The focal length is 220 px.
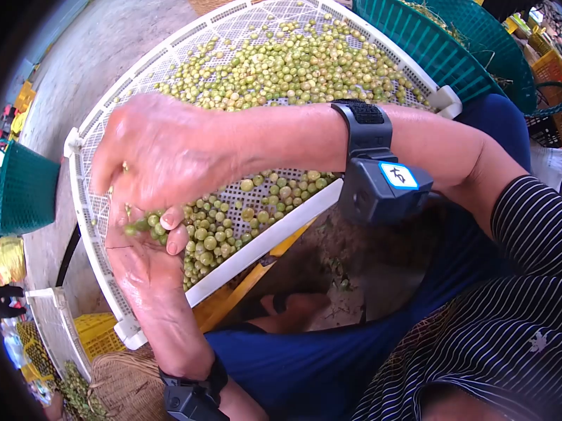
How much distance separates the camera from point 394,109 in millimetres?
138

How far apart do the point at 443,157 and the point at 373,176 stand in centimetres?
9.4

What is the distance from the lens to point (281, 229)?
0.957ft

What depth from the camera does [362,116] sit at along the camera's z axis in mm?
121

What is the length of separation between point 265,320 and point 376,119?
0.376 metres

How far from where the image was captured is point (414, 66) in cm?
30.1

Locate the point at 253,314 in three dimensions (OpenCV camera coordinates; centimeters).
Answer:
(-9.3, 31.9, 61.3)

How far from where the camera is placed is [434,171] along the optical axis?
0.143 meters

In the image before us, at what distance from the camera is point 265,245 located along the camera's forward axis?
0.291 metres

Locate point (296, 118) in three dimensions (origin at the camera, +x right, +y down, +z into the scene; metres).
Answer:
(0.008, -0.054, 0.118)

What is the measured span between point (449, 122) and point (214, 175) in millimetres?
187

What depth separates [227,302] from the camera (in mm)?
339

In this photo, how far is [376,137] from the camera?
0.413 ft

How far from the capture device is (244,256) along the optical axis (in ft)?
0.965

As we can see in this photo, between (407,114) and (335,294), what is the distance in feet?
1.924

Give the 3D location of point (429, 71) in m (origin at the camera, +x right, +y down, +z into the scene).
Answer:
(0.290, -0.299, 0.300)
